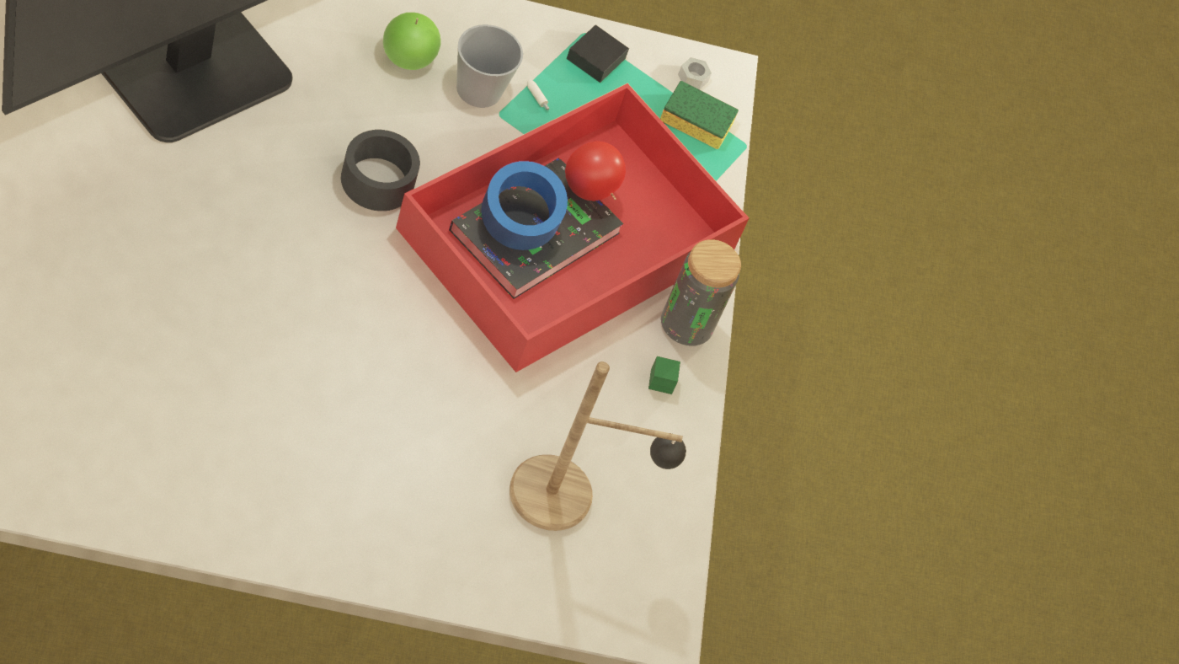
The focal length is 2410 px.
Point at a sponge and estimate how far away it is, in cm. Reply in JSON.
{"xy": [699, 115], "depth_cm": 332.8}
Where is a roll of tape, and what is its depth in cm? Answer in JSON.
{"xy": [388, 152], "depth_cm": 318.7}
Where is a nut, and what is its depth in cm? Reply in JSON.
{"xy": [696, 68], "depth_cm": 340.5}
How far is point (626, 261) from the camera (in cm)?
319.3
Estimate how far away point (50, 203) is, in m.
3.045
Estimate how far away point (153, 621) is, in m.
3.588
